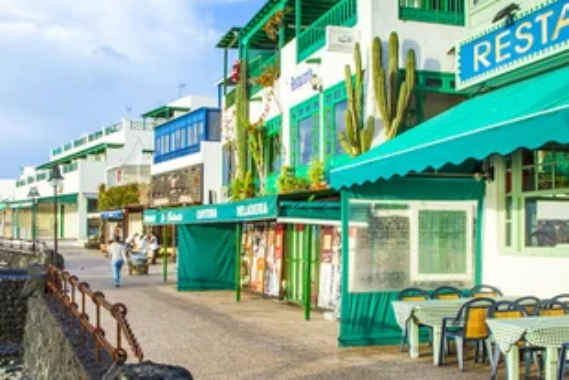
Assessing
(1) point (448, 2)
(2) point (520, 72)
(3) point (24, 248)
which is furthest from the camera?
(3) point (24, 248)

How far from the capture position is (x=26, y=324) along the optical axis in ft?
54.2

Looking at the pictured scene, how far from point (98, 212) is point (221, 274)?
28000 millimetres

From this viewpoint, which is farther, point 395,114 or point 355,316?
point 395,114

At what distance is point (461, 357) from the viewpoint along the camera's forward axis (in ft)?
25.2

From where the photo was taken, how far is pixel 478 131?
6.42 meters

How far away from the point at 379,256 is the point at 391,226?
0.46m

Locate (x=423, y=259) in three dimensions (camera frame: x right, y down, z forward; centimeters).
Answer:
(200, 102, 976)

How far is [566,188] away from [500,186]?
1194 mm

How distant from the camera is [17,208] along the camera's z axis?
5976 centimetres

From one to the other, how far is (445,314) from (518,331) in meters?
1.86

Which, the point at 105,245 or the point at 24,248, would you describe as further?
the point at 105,245

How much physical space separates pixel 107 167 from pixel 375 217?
138 feet

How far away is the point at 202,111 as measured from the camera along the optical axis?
105 feet

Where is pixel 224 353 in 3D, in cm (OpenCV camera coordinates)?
(-84, 229, 917)

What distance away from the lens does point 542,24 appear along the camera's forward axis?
8685 mm

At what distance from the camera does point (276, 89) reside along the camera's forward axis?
17328mm

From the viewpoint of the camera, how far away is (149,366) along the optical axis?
16.3ft

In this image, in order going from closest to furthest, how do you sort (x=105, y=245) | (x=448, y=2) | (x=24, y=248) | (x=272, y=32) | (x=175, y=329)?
(x=175, y=329)
(x=448, y=2)
(x=272, y=32)
(x=24, y=248)
(x=105, y=245)

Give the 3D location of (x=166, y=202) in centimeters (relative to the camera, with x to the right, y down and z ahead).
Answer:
(-607, 66, 3352)

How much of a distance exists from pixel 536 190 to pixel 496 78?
5.87ft

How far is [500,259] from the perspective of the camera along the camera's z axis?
9.61 meters

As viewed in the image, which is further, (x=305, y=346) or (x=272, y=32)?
(x=272, y=32)
